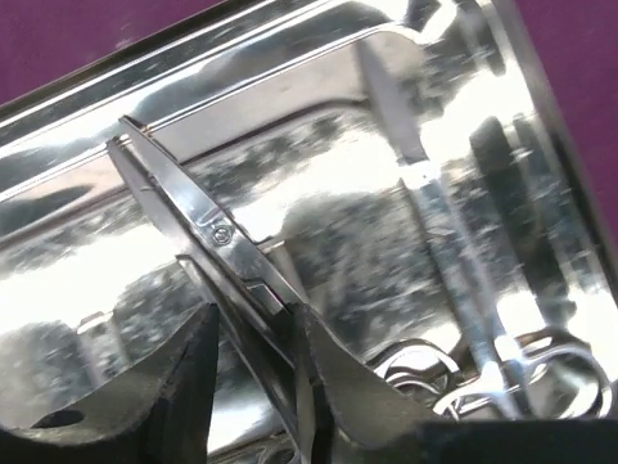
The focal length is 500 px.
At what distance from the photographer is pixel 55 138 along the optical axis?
6.10 inches

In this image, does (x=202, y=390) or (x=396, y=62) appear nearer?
(x=202, y=390)

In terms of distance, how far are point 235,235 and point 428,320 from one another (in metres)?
0.063

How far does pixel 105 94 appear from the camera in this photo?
15.3 cm

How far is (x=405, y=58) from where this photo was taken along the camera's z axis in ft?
0.494

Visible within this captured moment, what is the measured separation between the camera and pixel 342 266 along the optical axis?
0.154 m

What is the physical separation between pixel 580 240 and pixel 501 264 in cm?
2.3

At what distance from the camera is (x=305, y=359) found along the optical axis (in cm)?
10.4

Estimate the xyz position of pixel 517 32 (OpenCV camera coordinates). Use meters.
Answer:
(0.061, -0.058, 0.148)

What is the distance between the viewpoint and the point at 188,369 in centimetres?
9.5

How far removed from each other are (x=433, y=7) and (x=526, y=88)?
0.119 feet

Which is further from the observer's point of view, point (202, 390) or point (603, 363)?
point (603, 363)

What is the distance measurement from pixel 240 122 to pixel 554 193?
9.6 cm

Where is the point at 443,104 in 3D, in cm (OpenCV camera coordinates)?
(4.0, -3.8, 15.1)

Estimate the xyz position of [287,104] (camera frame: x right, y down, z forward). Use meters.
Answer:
(-0.007, -0.039, 0.153)

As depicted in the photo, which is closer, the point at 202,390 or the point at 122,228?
the point at 202,390

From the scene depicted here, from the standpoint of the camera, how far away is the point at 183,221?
0.146 meters

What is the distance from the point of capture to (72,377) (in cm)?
15.9

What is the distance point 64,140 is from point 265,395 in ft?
0.334

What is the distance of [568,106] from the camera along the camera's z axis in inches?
5.91

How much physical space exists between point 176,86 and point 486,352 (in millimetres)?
124
